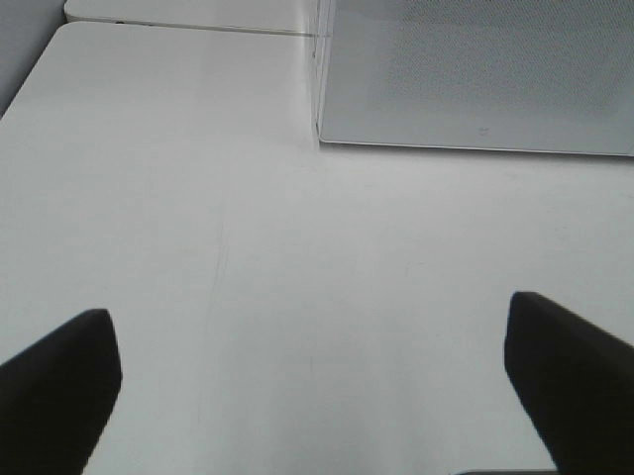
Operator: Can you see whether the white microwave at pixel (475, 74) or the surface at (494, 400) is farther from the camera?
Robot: The white microwave at pixel (475, 74)
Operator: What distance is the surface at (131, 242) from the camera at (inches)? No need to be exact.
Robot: 17 inches
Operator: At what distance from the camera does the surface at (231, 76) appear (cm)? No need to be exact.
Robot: 61 centimeters
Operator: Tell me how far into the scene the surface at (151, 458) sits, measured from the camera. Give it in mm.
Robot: 323 millimeters
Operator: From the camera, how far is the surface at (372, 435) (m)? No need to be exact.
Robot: 0.34 meters
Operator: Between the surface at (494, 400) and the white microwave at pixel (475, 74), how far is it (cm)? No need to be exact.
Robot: 29 centimeters
